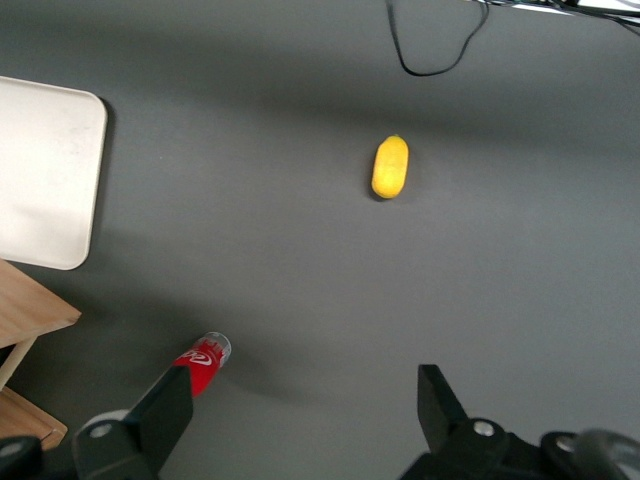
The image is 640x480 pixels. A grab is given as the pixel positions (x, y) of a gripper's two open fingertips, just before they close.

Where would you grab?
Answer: [[366, 164], [409, 171]]

